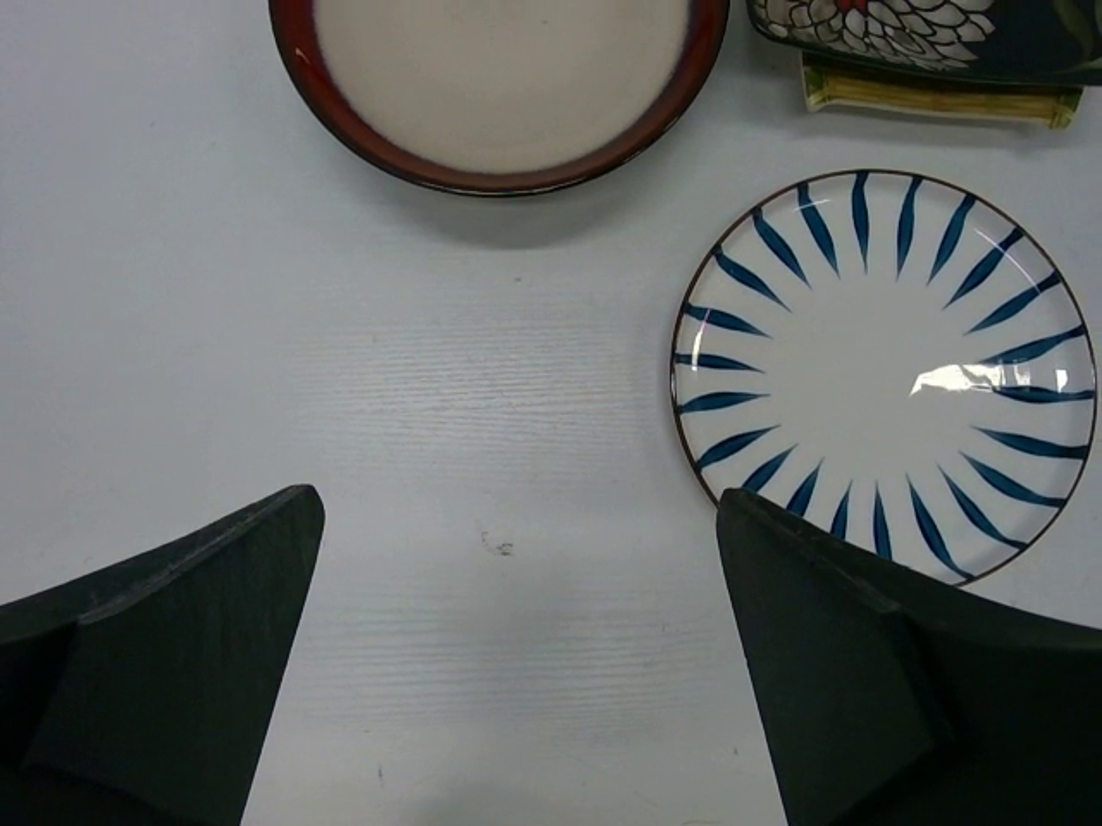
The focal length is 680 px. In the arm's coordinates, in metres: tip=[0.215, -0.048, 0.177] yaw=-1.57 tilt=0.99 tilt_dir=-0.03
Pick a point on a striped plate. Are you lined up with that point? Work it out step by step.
Striped plate: at (887, 370)
Where the gripper would land if lowered straight down: (519, 498)
Gap right in the picture ~ 0.178 m
Gap up in the picture ~ 0.062 m
Picture right, in the arm's axes = (cos(yaw), sin(yaw)) = (cos(-1.57), sin(-1.57)) = (0.001, -1.000)
Picture up, in the arm's axes = (-sin(yaw), cos(yaw)) = (1.000, 0.001)
Move = gap right * picture right + gap up * picture up = 0.178 * (0.001, -1.000) + 0.062 * (1.000, 0.001) = (0.062, -0.178) m
New position = tip + move = (0.215, -0.048) + (0.062, -0.178) = (0.277, -0.226) m
Length of the move = sqrt(0.062**2 + (-0.178)**2) = 0.188 m
Lined up (within 0.02 m)? 0.188 >= 0.02, so no
